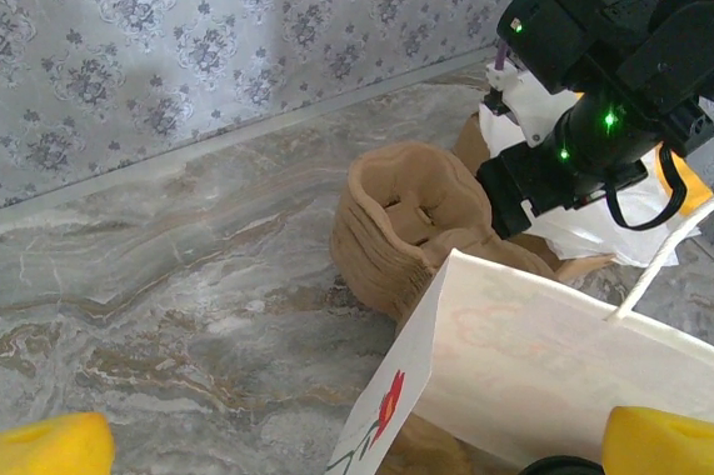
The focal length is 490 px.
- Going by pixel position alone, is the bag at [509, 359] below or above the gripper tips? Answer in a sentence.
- In the photo, the bag at [509, 359] is above the gripper tips.
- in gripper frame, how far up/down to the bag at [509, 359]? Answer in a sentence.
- It's 9.0 cm down in the gripper's frame.
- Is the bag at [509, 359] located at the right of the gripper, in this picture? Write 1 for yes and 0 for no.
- 1
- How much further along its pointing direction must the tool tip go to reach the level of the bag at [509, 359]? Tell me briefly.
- Something like 14.0 cm.
